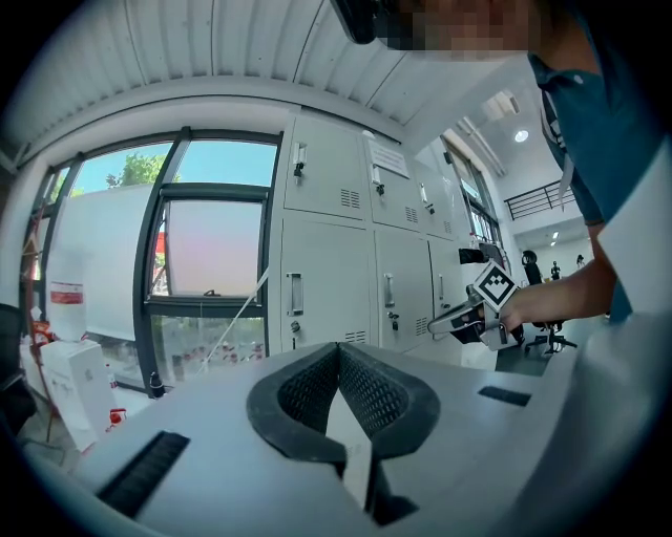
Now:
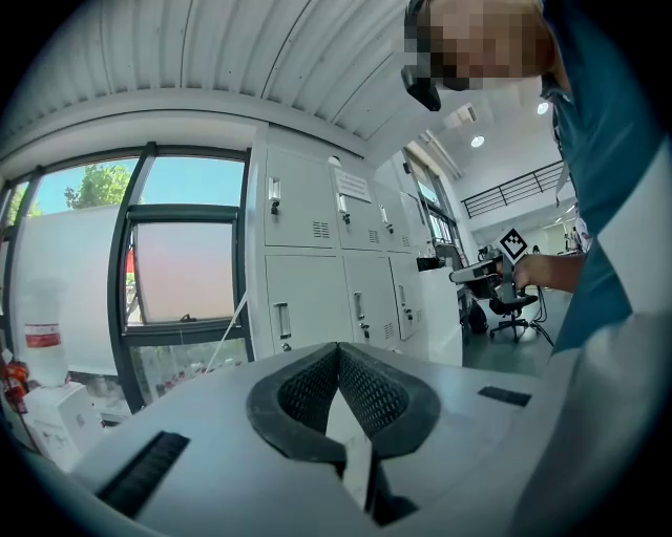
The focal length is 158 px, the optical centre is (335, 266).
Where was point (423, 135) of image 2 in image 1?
[463, 125]
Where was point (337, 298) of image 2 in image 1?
[364, 278]
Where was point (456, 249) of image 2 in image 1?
[498, 249]
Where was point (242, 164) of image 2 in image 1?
[274, 147]
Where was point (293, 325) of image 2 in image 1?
[306, 302]
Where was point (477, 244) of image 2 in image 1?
[519, 250]
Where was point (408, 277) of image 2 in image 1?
[449, 267]
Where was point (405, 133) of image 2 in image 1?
[443, 119]
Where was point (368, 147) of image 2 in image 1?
[405, 132]
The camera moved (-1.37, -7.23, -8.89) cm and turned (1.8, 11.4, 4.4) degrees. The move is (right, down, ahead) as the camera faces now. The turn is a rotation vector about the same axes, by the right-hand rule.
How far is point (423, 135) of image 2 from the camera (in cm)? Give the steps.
Same point in image 1: (463, 125)
Lens distortion: too large to triangulate
Estimated depth ~ 366.1 cm
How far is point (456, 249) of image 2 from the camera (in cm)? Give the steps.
Same point in image 1: (498, 249)
Lens distortion: too large to triangulate
Estimated depth ~ 221.2 cm
